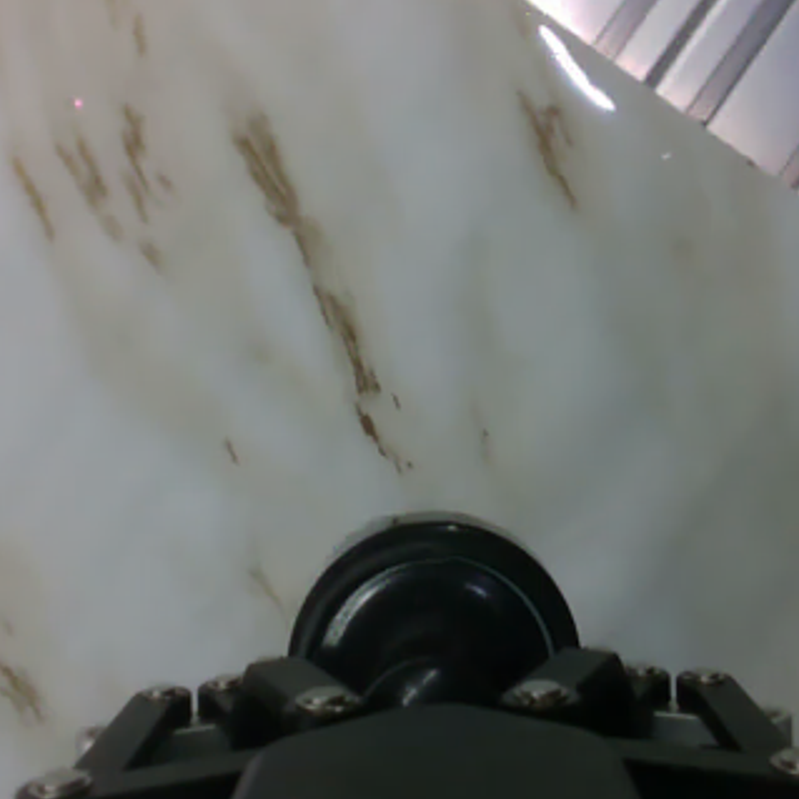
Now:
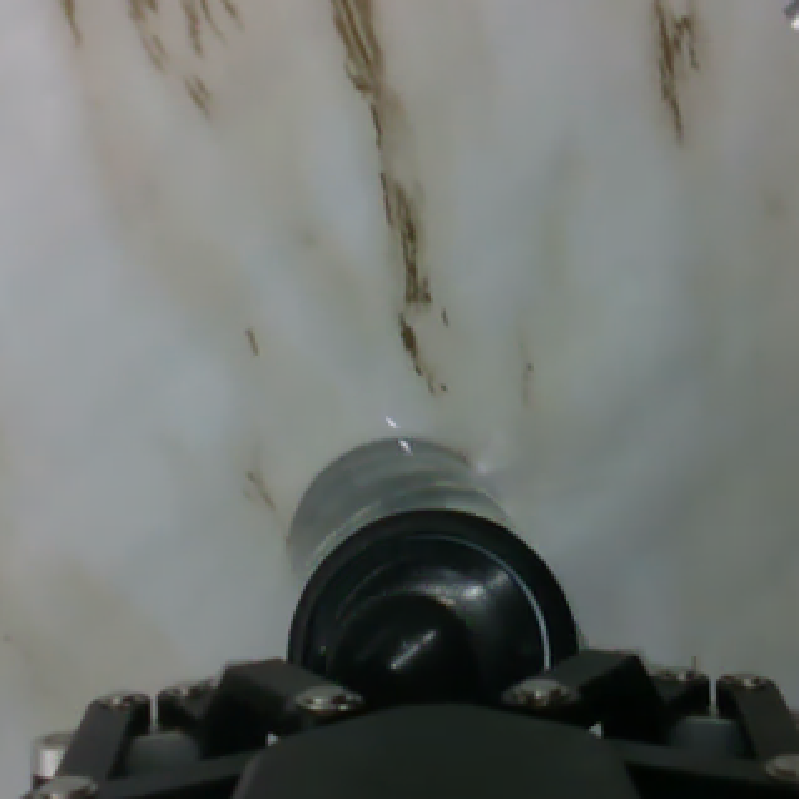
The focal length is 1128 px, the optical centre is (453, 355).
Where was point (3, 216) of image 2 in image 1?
[12, 381]
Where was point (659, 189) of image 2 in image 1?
[568, 253]
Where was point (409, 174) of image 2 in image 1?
[338, 284]
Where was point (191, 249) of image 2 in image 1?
[166, 381]
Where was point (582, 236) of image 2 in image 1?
[506, 308]
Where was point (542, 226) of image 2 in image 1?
[467, 306]
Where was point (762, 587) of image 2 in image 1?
[780, 616]
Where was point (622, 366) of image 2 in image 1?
[575, 418]
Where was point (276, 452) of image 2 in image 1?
[271, 547]
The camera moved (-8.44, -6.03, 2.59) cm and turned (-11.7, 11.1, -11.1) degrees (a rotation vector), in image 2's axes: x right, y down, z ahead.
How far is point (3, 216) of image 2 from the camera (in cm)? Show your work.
Same point in image 1: (12, 381)
Lens distortion: small
With the camera's turn undone = (12, 381) rotated by (11.7, -11.1, 11.1) degrees = (-252, 19)
Shift in x = -252 - 3 = -255 px
Pixels from centre = -252 - 453 = -705 px
Depth = (focal length × move right - pixels from centre × move ahead) / shift = (1128 × (-8.44) - (-705) × 2.59) / (-255) = (-9520.32 - (-1825.95)) / (-255) = -7694.37 / (-255) = 30.2 cm
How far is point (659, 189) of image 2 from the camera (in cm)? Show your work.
Same point in image 1: (568, 253)
Lens distortion: small
With the camera's turn undone = (568, 253) rotated by (11.7, -11.1, 11.1) degrees = (391, 18)
Shift in x = 391 - 659 = -268 px
Pixels from centre = 391 - 453 = -62 px
Depth = (focal length × move right - pixels from centre × move ahead) / shift = (1128 × (-8.44) - (-62) × 2.59) / (-268) = (-9520.32 - (-160.58)) / (-268) = -9359.74 / (-268) = 34.9 cm
